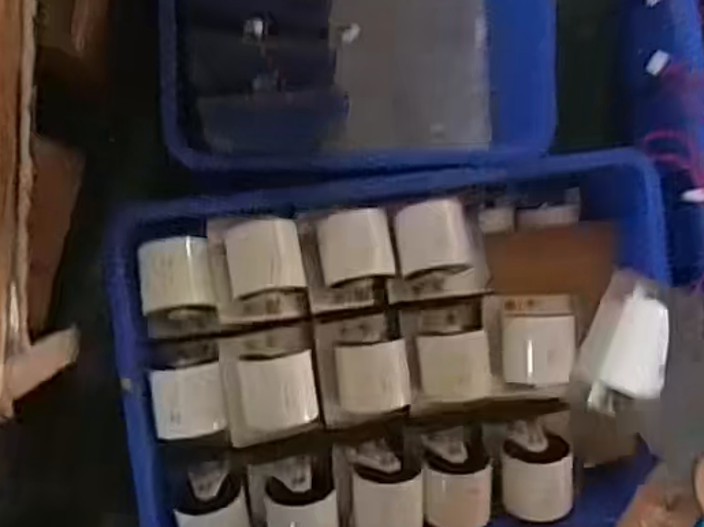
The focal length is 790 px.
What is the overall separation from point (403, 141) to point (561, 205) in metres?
0.22

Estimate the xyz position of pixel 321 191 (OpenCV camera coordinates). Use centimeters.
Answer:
(-3.4, -8.1, 88.8)

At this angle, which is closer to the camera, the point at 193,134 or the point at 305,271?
the point at 193,134

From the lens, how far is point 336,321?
2.954 ft

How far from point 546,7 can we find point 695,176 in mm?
258

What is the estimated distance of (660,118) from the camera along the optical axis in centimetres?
91.8

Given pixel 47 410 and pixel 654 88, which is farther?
pixel 47 410

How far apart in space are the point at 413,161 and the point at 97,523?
656mm

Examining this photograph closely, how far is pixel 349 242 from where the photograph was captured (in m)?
0.85

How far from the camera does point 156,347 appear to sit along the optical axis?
85.3 centimetres

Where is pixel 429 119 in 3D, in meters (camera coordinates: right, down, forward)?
(0.104, -0.192, 1.052)

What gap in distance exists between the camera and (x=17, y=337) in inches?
24.89

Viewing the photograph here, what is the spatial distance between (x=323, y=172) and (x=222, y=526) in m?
0.41

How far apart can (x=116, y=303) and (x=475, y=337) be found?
1.266 ft

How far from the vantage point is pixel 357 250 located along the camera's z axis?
850 mm

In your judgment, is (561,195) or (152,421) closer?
(152,421)

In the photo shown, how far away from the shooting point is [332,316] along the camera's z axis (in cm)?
90.0

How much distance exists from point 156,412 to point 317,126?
0.35m

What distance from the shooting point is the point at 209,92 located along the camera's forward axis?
0.80 meters

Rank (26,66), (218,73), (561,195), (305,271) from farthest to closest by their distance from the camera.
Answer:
1. (561,195)
2. (305,271)
3. (218,73)
4. (26,66)

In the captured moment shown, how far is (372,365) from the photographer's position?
0.86 metres

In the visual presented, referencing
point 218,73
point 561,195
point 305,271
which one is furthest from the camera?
point 561,195

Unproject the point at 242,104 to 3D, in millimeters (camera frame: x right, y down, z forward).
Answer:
(-112, -163, 808)
